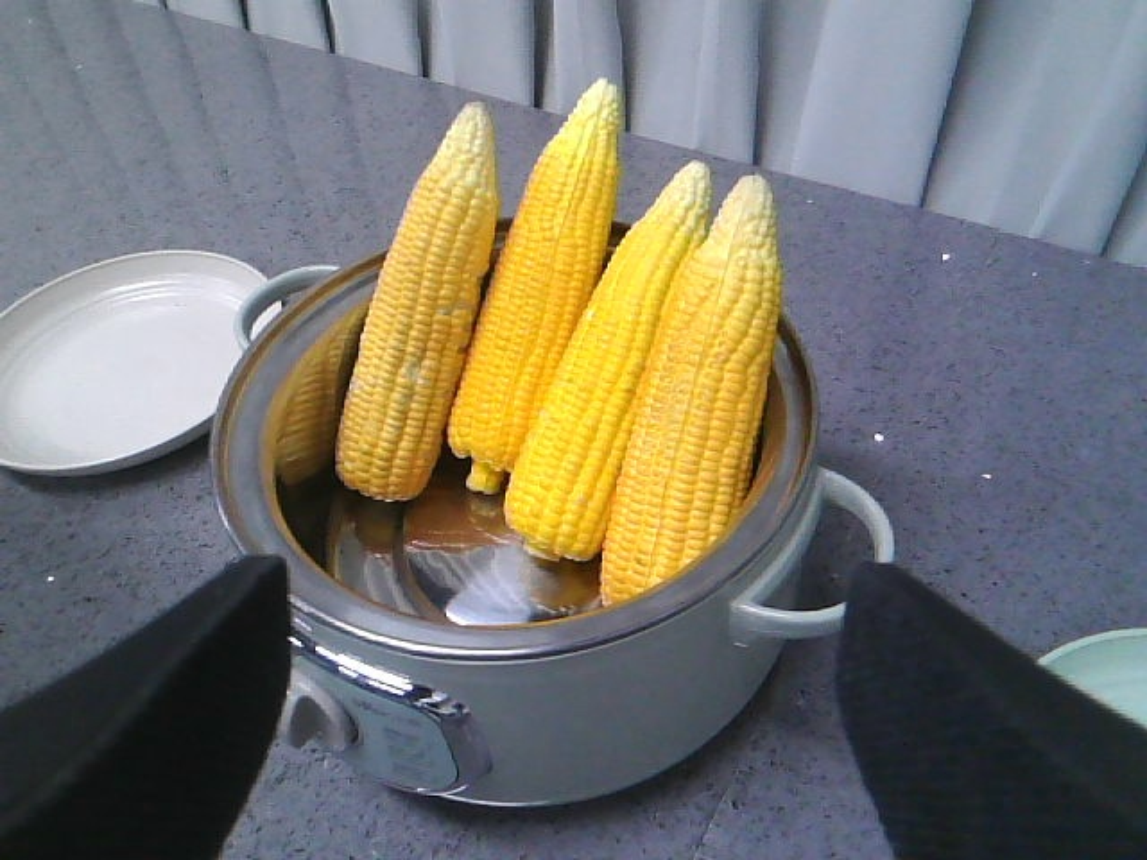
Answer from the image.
> how far away is the electric pot from the camera in this shot
Measure in centimetres.
about 28.1cm
> How wide does the corn @ (427, 294) measure (centimetres)?
about 4.4cm
> What size is the corn @ (427, 294) along its longest edge (centimetres)?
about 18.0cm
> How far do you reckon the corn @ (427, 294) is from the electric pot @ (468, 672) (centimetres)?
about 17.1cm
